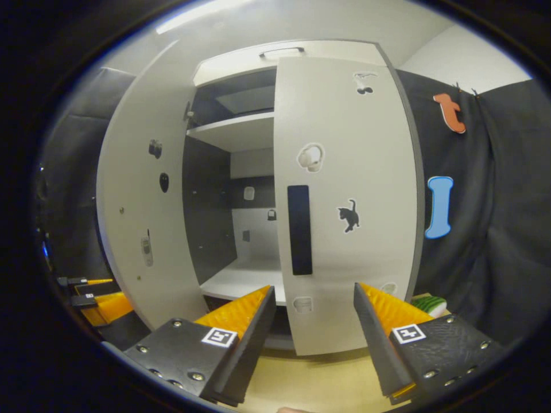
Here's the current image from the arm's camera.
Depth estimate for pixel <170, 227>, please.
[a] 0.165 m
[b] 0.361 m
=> [b] 0.361 m
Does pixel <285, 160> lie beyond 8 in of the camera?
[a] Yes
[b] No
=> [a] Yes
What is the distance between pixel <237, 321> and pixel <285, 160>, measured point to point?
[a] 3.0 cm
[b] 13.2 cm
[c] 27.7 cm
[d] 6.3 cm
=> [c] 27.7 cm
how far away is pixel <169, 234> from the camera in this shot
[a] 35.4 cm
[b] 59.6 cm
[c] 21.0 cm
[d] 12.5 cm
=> [a] 35.4 cm
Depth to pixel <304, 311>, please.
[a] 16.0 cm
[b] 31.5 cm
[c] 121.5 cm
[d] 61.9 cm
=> [b] 31.5 cm
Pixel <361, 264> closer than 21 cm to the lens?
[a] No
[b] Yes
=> [a] No
